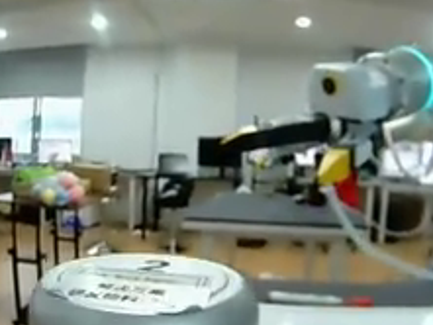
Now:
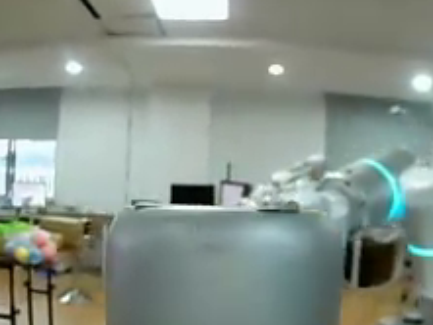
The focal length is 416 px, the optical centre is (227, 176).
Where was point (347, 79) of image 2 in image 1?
[374, 33]
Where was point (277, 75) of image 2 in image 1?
[304, 27]
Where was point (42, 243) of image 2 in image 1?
[69, 185]
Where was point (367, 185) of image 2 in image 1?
[406, 66]
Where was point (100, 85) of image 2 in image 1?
[126, 40]
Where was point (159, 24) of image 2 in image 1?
out of view
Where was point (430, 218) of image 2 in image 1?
out of view
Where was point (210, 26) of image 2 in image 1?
out of view
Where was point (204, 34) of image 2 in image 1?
out of view
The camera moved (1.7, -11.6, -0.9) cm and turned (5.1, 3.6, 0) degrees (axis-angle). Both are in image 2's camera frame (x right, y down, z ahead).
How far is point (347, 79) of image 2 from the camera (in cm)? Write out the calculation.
Same point in image 1: (374, 33)
Lens distortion: too large to triangulate
Depth: about 463.6 cm
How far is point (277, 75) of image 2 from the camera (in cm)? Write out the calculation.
Same point in image 1: (304, 27)
Lens distortion: too large to triangulate
Depth: about 466.8 cm
